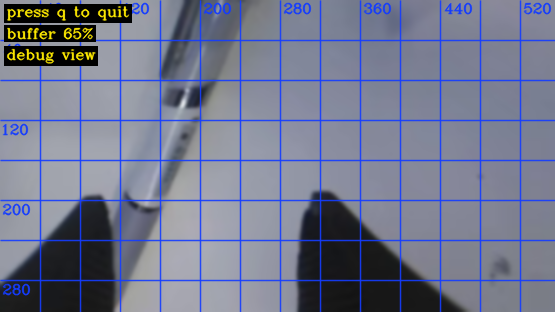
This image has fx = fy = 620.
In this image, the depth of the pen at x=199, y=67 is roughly 6.3 inches.
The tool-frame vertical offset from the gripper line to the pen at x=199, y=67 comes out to 0.4 inches up.
